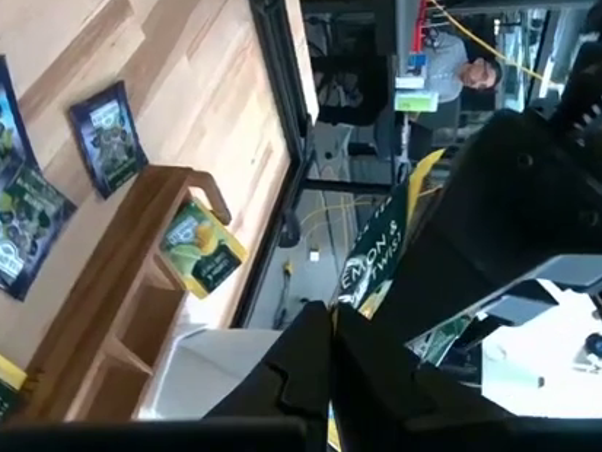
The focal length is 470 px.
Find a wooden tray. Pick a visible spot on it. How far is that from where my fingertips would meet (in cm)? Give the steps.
Where the fingertips would meet: pixel (335, 320), depth ≈ 10.9 cm
Wooden tray: pixel (94, 363), depth ≈ 31.6 cm
Ahead = object depth - fingertip depth = 31.6 - 10.9 = 20.7 cm
Right of the fingertips ≈ -14.3 cm
Down from the fingertips ≈ 6.5 cm
Straight-line distance = √(ahead² + right² + down²) = √(20.7² + (-14.3)² + 6.5²) = 26.0 cm
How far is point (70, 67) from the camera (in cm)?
33.0
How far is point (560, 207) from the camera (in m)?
0.140
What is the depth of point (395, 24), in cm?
95.2
